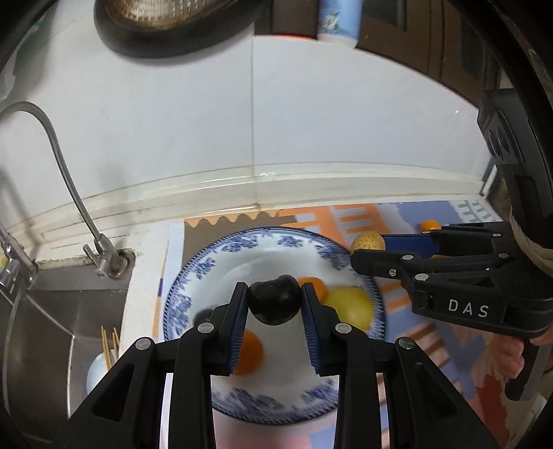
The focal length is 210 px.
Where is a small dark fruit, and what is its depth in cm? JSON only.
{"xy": [273, 301], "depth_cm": 10.4}
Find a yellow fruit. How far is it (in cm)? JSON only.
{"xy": [352, 304], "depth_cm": 15.7}
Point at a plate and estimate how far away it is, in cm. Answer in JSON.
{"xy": [285, 392], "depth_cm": 13.7}
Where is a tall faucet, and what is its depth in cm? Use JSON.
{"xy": [110, 262], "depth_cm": 22.0}
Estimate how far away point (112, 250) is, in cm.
22.3
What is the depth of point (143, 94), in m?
0.181
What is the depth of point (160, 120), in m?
0.212
